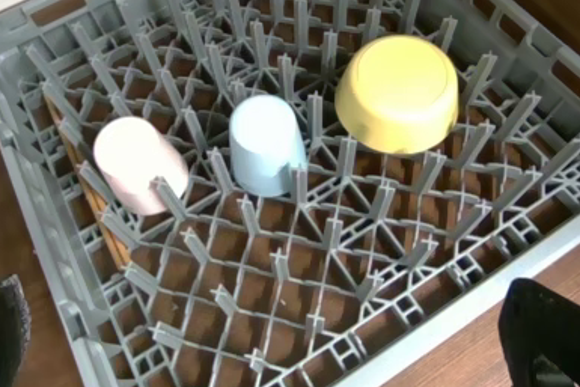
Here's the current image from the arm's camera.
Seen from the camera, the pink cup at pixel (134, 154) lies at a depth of 417 mm.
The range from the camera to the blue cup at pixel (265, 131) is 415 mm.
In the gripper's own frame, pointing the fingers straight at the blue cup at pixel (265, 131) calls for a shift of 6 mm to the right and 108 mm down.
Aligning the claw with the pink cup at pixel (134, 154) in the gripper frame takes 106 mm to the left and 126 mm down.
